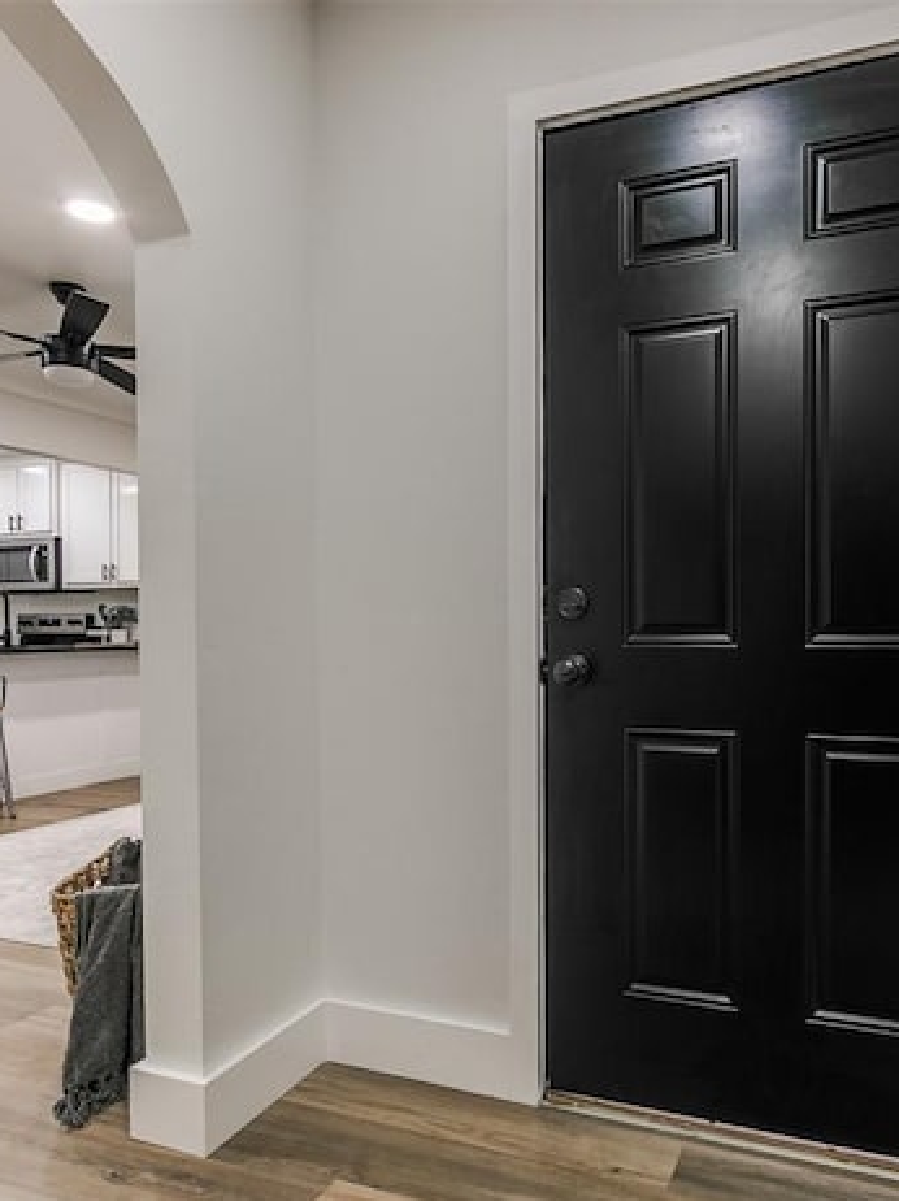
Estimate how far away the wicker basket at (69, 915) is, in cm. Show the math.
Edge pixels: (118, 839), (71, 995)
Physical size ≈ 37.4 cm
Apparent size = √((118 - 71)² + (995 - 839)²) = 163 px
Focal length ≈ 890 px
Distance = focal length × physical size / apparent size = 890 × 37.4 / 163 = 204.2 cm
